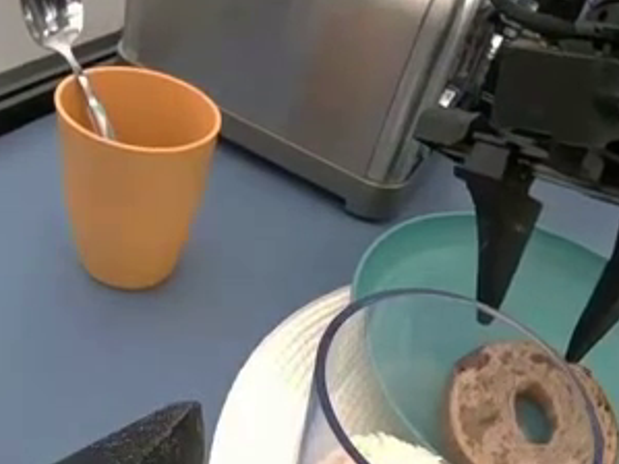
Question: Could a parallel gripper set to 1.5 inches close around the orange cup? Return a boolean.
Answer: False

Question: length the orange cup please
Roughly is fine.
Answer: 5 inches.

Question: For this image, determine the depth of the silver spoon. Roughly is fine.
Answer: 12 inches.

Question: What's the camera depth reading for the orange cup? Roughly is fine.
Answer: 13 inches.

